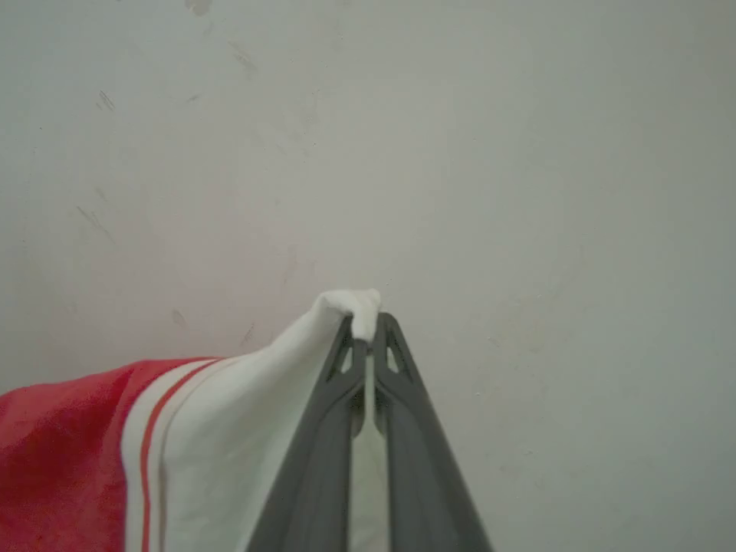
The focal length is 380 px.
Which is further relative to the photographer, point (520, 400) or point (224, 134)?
point (520, 400)

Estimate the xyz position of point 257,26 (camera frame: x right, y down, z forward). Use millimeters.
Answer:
(-79, -176, 265)

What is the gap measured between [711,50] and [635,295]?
0.599ft

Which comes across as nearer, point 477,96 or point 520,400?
point 477,96

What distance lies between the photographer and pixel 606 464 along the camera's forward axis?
0.367m

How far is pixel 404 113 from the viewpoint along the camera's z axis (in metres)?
0.276

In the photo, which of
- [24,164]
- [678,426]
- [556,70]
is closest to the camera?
[556,70]

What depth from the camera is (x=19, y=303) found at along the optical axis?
0.344 m

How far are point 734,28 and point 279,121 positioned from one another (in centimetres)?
32.2

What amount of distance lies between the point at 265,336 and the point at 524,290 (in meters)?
0.226

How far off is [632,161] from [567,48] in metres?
0.094

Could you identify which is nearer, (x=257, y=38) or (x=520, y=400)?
(x=257, y=38)

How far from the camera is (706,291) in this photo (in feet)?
0.994

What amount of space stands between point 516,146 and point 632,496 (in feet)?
1.225

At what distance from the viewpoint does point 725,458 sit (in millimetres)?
356

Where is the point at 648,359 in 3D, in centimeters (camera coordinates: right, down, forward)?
(24.5, 7.3, 32.6)

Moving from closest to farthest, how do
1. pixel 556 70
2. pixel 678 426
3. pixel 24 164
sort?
pixel 556 70 → pixel 24 164 → pixel 678 426

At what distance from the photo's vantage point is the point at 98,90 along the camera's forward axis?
0.927ft

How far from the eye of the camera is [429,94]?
0.890ft

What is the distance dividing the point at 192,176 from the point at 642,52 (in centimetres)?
33.8

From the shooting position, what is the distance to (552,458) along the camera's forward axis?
368 mm

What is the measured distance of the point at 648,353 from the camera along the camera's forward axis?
32.3 centimetres

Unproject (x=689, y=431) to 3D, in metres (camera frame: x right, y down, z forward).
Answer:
(0.303, 0.147, 0.347)
